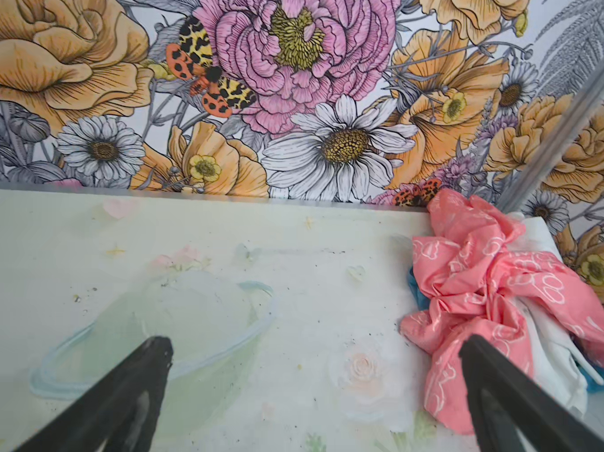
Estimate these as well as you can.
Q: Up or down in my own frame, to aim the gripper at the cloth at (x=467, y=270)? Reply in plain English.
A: It's down in the gripper's frame.
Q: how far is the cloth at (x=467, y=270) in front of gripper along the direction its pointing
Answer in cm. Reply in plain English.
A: That'd be 27.6 centimeters.
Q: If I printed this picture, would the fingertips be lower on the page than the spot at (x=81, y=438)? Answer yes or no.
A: No.
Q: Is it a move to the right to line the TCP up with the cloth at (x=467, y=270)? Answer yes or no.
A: Yes.
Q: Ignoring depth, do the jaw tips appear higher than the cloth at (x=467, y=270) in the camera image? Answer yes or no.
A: No.
